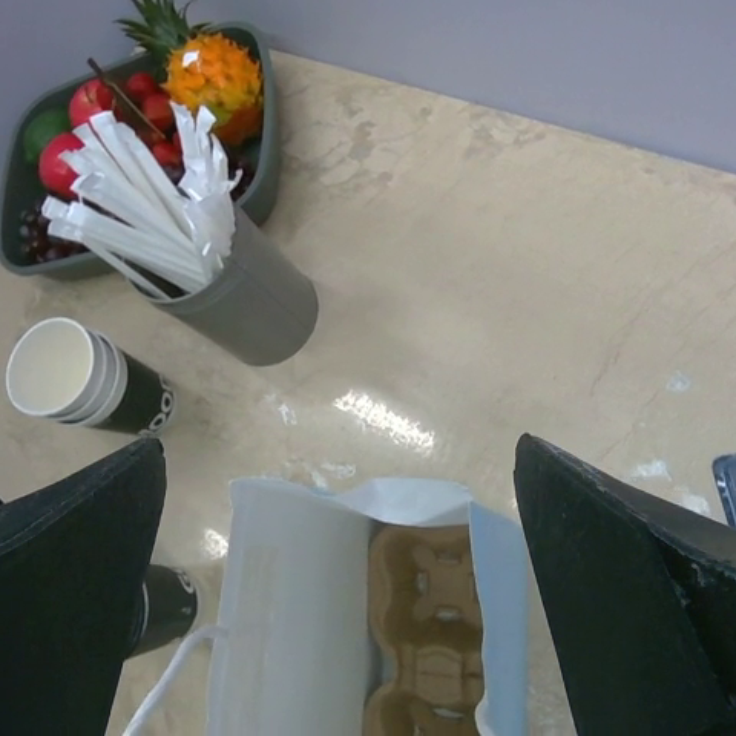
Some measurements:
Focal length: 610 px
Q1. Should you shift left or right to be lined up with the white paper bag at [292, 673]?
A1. left

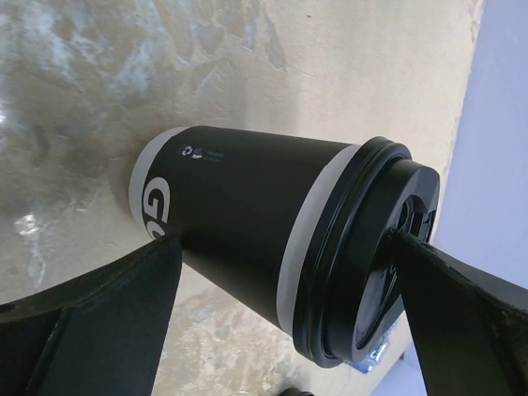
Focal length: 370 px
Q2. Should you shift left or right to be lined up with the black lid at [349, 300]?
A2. right

